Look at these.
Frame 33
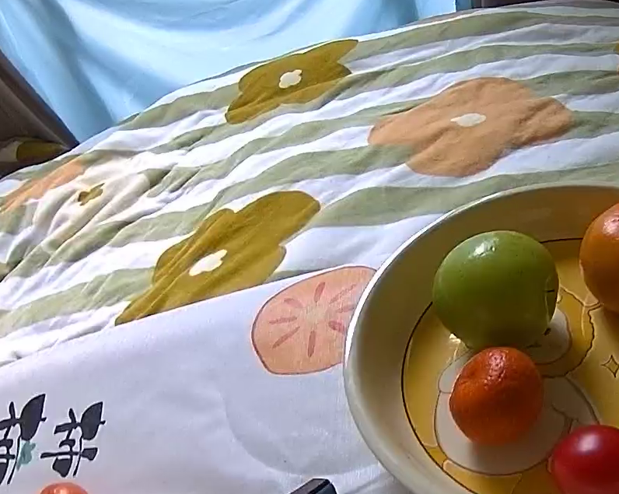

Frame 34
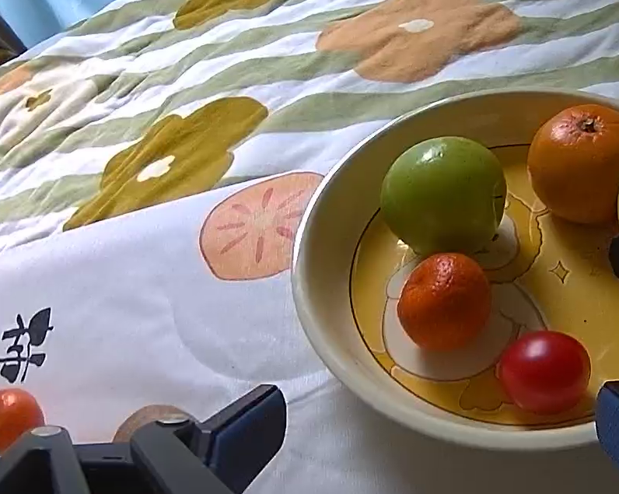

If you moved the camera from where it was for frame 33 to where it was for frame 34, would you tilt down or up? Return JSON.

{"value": "down"}

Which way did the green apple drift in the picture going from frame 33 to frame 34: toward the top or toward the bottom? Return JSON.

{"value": "toward the top"}

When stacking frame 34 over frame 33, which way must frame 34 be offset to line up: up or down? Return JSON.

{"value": "down"}

